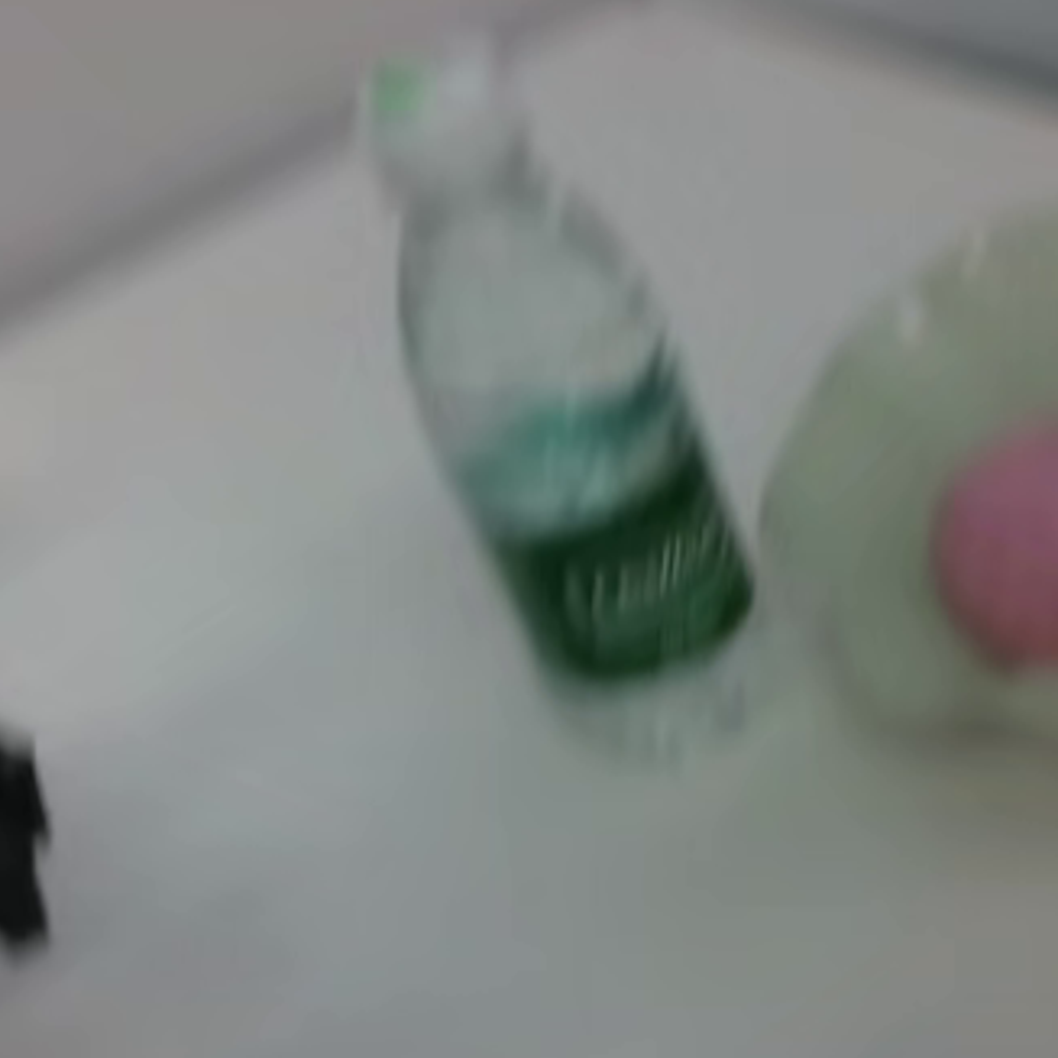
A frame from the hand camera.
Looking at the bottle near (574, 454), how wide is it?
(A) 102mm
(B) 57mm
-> B
